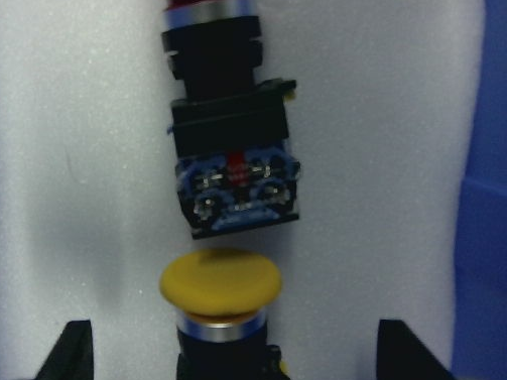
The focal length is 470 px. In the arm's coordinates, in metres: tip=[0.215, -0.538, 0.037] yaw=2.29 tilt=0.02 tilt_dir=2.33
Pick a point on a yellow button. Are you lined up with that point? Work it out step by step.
Yellow button: at (224, 281)
Spot straight below the gripper: (239, 329)
Error right in the picture ≈ -0.006 m
Error up in the picture ≈ 0.022 m
Picture right, in the arm's axes = (cos(yaw), sin(yaw)) = (cos(2.29), sin(2.29)) = (-0.659, 0.752)
Picture up, in the arm's axes = (-sin(yaw), cos(yaw)) = (-0.752, -0.659)
Move = error right × picture right + error up × picture up = -0.006 × (-0.659, 0.752) + 0.022 × (-0.752, -0.659) = (-0.013, -0.019) m
Goal = tip + move = (0.215, -0.538) + (-0.013, -0.019) = (0.202, -0.557) m
Distance to move = √((-0.013)² + (-0.019)²) = 0.023 m
Lined up (within 0.02 m)? 0.023 ≥ 0.02, so no
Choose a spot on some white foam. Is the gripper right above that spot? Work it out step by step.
White foam: at (372, 6)
Spot straight below the gripper: (239, 329)
Error right in the picture ≈ 0.046 m
Error up in the picture ≈ 0.109 m
Picture right, in the arm's axes = (cos(yaw), sin(yaw)) = (cos(2.29), sin(2.29)) = (-0.659, 0.752)
Picture up, in the arm's axes = (-sin(yaw), cos(yaw)) = (-0.752, -0.659)
Move = error right × picture right + error up × picture up = 0.046 × (-0.659, 0.752) + 0.109 × (-0.752, -0.659) = (-0.112, -0.037) m
Goal = tip + move = (0.215, -0.538) + (-0.112, -0.037) = (0.103, -0.575) m
Distance to move = √((-0.112)² + (-0.037)²) = 0.118 m
Lined up (within 0.02 m)? 0.118 ≥ 0.02, so no
